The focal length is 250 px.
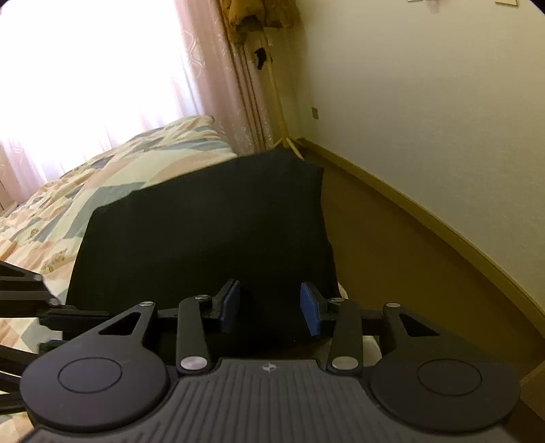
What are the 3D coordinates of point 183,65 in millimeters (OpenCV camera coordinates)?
(-605, -1143, 1415)

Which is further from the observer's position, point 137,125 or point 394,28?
point 137,125

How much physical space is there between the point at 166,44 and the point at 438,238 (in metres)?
1.997

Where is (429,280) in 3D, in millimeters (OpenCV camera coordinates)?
(620, 191, 849)

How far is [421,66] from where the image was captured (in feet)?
2.261

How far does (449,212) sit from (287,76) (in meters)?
1.429

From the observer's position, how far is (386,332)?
74mm

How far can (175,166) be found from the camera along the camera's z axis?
0.462 meters

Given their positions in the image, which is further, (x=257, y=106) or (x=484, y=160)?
(x=257, y=106)

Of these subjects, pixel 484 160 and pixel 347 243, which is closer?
pixel 484 160

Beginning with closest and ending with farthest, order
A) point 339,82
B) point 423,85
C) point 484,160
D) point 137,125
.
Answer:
point 484,160 < point 423,85 < point 339,82 < point 137,125

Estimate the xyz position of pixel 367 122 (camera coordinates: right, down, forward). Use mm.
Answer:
(504, -570, 1180)

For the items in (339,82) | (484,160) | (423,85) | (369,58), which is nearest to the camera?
(484,160)

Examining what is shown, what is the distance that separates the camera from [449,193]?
33.56 inches

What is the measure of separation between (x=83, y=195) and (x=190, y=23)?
150.8cm

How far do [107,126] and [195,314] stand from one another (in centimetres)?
193.0

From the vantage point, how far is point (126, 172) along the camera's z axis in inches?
19.08

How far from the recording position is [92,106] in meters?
1.314

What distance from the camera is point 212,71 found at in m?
1.480

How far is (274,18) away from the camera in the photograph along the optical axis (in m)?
1.137

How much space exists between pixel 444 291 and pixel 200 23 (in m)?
2.033

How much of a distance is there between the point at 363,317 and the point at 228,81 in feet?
5.896

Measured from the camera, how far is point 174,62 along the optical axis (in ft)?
4.539
